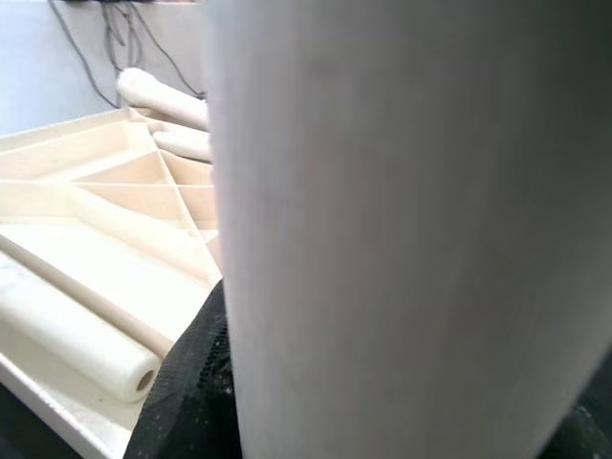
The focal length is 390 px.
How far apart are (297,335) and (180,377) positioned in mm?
22

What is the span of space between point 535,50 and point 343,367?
0.141ft

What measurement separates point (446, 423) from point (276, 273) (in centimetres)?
3.2

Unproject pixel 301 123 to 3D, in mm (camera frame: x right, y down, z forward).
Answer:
(-1, -12, 45)

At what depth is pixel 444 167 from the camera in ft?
0.137

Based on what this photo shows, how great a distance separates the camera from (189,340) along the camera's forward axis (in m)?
0.064

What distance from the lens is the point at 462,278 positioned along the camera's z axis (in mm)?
45

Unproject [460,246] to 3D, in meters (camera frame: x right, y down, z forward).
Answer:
(0.017, 0.002, 0.044)

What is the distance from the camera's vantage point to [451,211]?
4.3 cm

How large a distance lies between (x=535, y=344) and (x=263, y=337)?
0.120 feet

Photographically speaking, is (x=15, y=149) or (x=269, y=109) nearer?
(x=269, y=109)

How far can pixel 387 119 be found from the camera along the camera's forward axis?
0.136 feet

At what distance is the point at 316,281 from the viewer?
4.9 centimetres

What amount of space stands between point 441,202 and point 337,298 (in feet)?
0.057

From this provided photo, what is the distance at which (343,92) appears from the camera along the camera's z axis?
0.042 meters

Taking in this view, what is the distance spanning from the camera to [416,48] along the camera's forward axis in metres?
0.039

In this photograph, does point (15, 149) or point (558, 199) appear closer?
point (558, 199)

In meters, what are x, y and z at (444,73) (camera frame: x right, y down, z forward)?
(0.014, -0.016, 0.039)

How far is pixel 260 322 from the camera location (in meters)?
0.056

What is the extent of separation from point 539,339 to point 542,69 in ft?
0.108

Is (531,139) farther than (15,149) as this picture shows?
No
